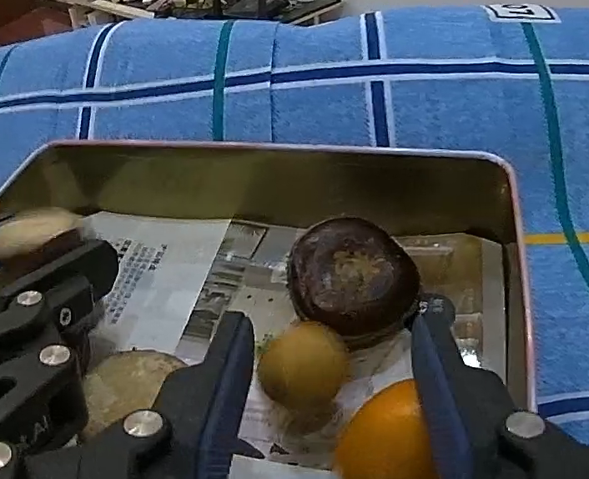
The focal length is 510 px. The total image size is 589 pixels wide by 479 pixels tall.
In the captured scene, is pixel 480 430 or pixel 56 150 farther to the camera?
pixel 56 150

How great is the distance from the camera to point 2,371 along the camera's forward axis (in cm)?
9.0

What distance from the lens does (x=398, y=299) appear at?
165 mm

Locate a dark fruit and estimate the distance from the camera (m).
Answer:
(353, 275), 0.164 m

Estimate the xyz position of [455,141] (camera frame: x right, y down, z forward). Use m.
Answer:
(0.070, -0.042, 0.213)

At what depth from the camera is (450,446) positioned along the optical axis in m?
0.079

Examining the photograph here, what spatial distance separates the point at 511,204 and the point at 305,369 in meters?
0.082

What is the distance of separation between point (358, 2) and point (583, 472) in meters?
1.534

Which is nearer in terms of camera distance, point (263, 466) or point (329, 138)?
point (263, 466)

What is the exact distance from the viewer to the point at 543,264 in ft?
0.625

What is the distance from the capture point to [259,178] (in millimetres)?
202

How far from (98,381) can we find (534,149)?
7.62 inches

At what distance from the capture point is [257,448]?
153mm

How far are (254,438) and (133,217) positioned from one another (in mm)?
129

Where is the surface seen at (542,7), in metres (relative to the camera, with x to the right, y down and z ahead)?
(0.130, -0.121, 0.227)

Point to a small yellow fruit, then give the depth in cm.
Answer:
(303, 363), 13.4 cm

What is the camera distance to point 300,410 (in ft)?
0.462

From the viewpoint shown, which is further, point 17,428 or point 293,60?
point 293,60

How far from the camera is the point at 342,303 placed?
16.1cm
